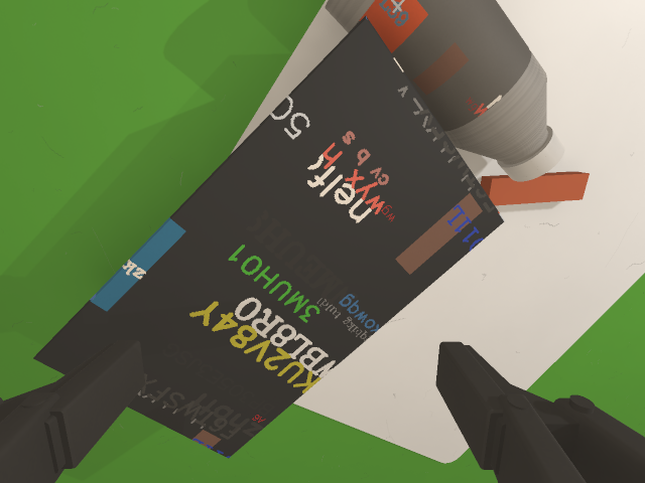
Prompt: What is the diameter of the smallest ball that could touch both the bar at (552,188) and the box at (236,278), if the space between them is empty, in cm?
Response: 2.8 centimeters.

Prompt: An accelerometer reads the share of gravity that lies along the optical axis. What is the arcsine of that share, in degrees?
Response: 68°.

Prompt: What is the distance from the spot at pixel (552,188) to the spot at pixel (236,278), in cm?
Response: 21.1 centimeters.

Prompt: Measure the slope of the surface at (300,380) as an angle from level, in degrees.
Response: 0°.

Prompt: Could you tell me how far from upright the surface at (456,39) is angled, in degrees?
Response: 75°.

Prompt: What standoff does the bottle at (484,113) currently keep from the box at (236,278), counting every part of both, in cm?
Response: 0.5 centimeters.

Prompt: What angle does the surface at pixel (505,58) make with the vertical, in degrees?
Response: 82°.

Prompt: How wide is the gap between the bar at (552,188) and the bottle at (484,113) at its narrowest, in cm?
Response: 0.6 centimeters.

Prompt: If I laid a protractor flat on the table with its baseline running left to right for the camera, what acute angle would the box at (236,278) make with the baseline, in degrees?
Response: 43°.

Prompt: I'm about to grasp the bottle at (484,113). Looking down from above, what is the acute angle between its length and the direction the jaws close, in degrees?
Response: 39°.

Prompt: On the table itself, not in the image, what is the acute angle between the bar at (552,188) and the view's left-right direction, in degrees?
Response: 1°.

